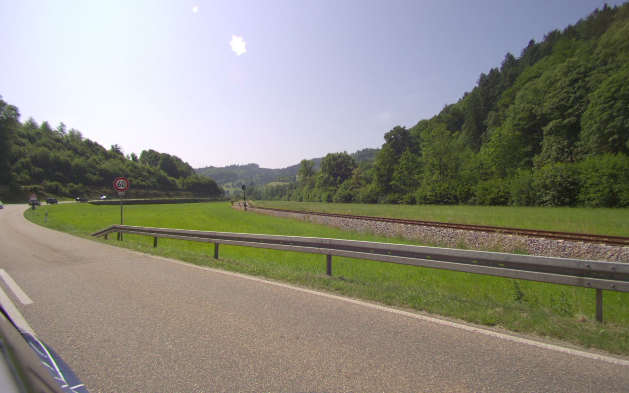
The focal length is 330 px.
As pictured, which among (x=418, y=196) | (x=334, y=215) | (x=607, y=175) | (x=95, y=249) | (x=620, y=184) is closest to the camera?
(x=95, y=249)

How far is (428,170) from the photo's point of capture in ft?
262

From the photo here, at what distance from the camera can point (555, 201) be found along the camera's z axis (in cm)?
4209

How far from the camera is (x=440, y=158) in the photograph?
61.3 meters

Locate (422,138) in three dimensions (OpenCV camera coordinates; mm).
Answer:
(22556, -11151, 65190)

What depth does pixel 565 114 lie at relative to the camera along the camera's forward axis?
75.8 metres

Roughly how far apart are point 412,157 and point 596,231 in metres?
61.7

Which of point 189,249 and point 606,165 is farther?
point 606,165

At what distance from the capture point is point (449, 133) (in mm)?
61944

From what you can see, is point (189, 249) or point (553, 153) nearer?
point (189, 249)

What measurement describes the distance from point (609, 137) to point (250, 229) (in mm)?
73571

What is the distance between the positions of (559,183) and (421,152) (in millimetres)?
28731

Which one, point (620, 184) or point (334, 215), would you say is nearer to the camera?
point (334, 215)

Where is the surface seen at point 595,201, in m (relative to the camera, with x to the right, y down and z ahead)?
(34.21, 0.75, 39.08)

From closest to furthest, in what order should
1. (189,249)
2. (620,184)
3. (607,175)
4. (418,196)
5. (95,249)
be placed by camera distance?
(95,249)
(189,249)
(620,184)
(607,175)
(418,196)

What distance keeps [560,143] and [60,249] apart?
95.2 metres

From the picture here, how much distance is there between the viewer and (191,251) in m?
12.3

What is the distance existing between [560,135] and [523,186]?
45.8 m

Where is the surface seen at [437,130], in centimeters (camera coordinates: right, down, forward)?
(2441, -1203, 6218)

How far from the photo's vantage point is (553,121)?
253ft

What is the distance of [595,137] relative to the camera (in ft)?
210

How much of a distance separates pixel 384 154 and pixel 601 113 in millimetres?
42222

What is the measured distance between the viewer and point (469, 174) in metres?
60.0
